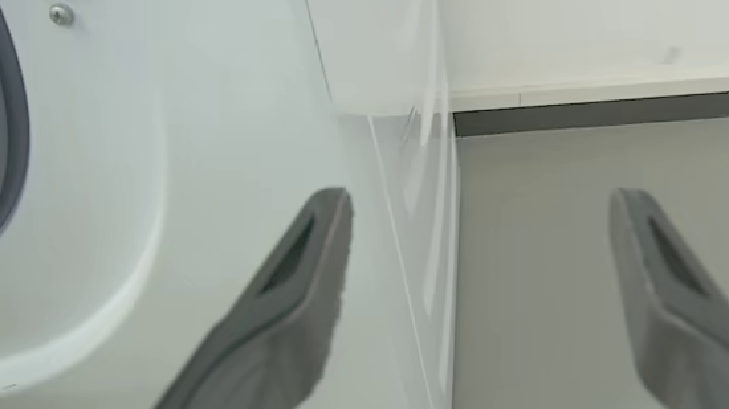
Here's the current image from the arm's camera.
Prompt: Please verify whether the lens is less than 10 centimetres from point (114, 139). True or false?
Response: False

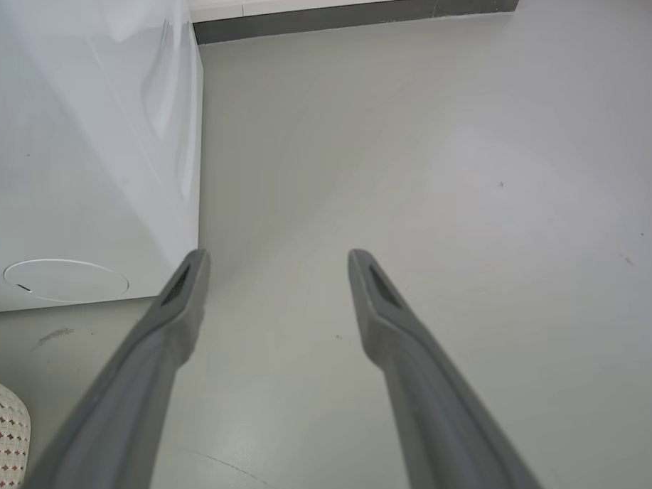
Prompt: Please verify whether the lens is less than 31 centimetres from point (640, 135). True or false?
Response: False

